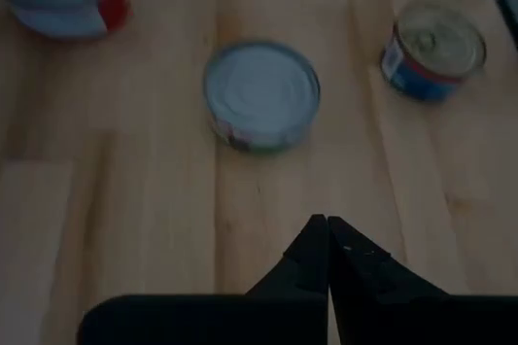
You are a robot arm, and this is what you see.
1. what's the forward distance to the tuna tin near <434, 50> from the fingertips along the gripper's pointing direction
(in inches) Reply in plain English.
Looks like 8 inches.
2. How much should the claw move across and up or down to aim at the tuna tin near <434, 50> (inches)? Reply in plain English.
Roughly 4 inches right and 3 inches up.
3. pointing at the red-sided tin near <63, 18>: required horizontal and vertical move
(in inches) Reply in plain English.
Shift 7 inches left and 3 inches up.
4. How much does the wrist need to advance for the fingertips to be even with the red-sided tin near <63, 18> (inches)? Reply in plain English.
6 inches or so.
